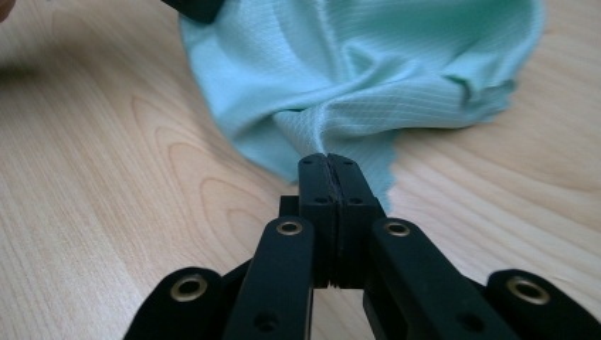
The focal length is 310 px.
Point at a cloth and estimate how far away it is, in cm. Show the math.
Location: (323, 74)
Endpoints: (207, 102), (508, 102)
Size in pixels = 508 - 207 = 301 px
Physical size ≈ 15.3 cm
Distance from the camera = focal length * physical size / size in pixels = 310 * 15.3 / 301 = 15.8 cm
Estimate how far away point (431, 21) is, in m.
0.15
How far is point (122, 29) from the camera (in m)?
0.21
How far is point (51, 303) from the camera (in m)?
0.12
